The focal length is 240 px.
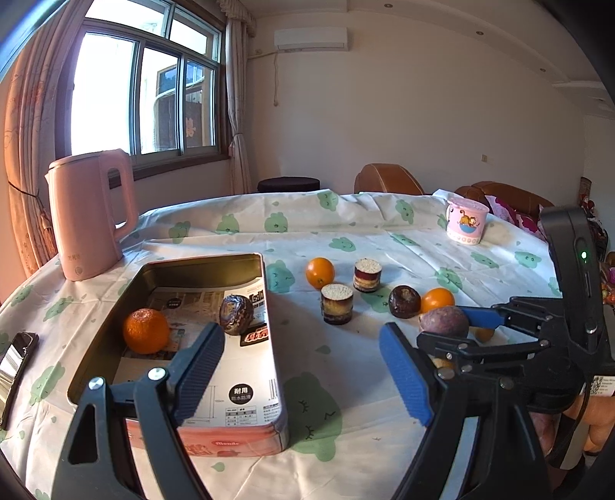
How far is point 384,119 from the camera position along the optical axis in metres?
2.04

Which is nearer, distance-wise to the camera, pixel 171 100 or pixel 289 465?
pixel 289 465

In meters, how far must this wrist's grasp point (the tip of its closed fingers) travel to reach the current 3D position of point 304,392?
0.07

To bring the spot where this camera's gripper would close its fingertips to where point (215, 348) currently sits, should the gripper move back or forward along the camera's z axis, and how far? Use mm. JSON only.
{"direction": "back", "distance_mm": 32}

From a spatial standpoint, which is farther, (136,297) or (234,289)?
(234,289)

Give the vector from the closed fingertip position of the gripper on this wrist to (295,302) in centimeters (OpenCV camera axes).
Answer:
(-0.6, 0.8, 12.4)

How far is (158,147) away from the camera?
4.377ft

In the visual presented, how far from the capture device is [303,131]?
2254 mm

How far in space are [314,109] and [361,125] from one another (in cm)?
52.0

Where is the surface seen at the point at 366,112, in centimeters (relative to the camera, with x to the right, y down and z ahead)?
(68.8, -159.4, 204.1)

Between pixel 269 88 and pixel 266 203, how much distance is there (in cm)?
242.7

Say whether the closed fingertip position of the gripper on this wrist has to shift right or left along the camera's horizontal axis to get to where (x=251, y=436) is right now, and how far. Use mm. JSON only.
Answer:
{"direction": "left", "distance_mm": 24}

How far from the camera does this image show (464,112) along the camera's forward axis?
1.76m

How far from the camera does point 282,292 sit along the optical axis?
0.27 meters

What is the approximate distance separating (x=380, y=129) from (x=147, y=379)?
8.752 feet

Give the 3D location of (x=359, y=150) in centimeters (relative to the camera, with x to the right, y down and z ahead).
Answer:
(62.4, -120.5, 225.6)

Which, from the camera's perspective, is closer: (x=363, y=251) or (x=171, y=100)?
(x=363, y=251)

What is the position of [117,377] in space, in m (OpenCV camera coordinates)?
(-0.162, 0.101, 0.143)

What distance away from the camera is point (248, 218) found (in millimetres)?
435

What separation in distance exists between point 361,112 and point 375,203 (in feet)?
7.20

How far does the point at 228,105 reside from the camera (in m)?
1.85

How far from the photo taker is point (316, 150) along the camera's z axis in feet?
7.64

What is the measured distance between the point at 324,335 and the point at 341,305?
33 millimetres

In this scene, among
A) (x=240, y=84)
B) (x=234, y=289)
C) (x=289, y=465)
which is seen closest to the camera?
(x=289, y=465)

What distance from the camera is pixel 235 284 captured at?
0.28 meters

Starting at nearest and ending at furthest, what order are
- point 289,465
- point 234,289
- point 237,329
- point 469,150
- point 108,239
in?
1. point 289,465
2. point 237,329
3. point 234,289
4. point 108,239
5. point 469,150

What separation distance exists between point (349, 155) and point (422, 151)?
0.83m
